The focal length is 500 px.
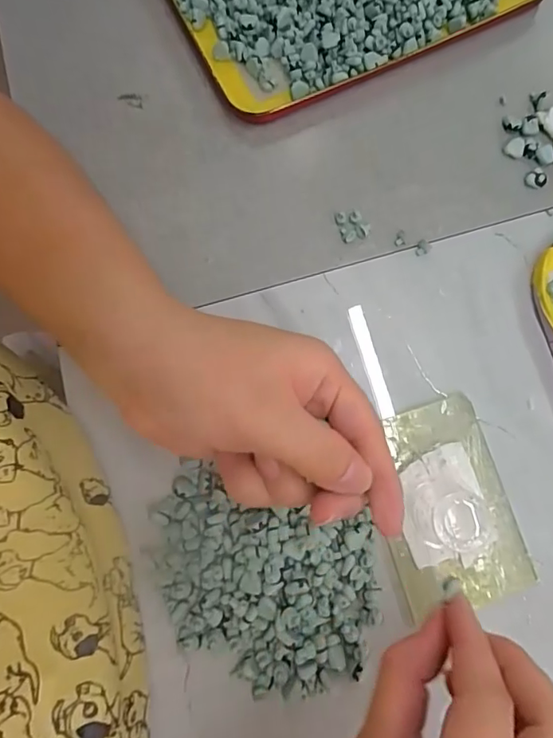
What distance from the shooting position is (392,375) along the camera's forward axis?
0.940 feet

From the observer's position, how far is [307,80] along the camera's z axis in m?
0.307

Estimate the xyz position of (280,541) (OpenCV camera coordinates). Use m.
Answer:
(0.005, 0.085, 0.262)

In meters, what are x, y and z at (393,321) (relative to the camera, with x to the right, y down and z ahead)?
(0.072, -0.030, 0.292)

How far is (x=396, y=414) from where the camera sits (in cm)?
28.1

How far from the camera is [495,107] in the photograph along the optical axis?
11.88 inches

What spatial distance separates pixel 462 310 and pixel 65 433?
233mm

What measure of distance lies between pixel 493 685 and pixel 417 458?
119mm

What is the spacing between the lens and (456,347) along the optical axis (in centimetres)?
28.6

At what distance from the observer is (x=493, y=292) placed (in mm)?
285

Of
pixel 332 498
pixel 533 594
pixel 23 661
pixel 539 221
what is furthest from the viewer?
pixel 539 221

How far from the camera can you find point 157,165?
315mm

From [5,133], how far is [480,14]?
295 millimetres

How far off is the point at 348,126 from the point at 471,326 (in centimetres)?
15.3

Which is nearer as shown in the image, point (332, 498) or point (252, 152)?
point (332, 498)

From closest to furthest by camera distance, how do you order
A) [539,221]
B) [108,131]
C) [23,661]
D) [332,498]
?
[332,498] < [23,661] < [539,221] < [108,131]

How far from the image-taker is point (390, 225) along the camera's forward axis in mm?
300

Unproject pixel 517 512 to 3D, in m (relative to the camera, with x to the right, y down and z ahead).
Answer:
(0.135, 0.078, 0.271)

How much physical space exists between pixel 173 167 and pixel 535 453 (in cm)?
27.5

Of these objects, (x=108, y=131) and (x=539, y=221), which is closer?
(x=539, y=221)

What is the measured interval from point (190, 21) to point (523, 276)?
27.4 centimetres

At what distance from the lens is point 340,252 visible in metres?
0.299

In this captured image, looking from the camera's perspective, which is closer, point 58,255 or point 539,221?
point 58,255
